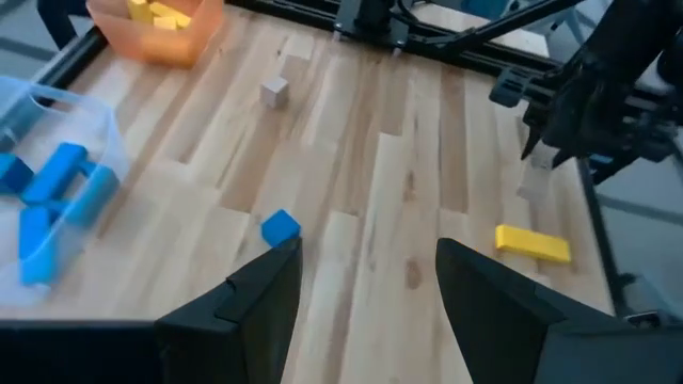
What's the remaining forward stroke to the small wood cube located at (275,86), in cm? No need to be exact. 39 centimetres
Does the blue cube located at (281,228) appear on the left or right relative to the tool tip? Left
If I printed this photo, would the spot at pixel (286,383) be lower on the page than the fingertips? Yes
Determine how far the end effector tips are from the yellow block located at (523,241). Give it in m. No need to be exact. 0.39 metres
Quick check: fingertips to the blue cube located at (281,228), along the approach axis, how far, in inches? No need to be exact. 9 inches
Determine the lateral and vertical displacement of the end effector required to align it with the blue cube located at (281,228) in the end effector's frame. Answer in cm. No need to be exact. Left: 8 centimetres, down: 10 centimetres
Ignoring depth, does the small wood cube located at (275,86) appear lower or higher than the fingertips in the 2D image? Higher
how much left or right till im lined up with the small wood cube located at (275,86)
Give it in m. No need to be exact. Left: 0.10 metres
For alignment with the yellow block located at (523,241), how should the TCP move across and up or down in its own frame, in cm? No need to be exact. Right: 21 centimetres, down: 14 centimetres
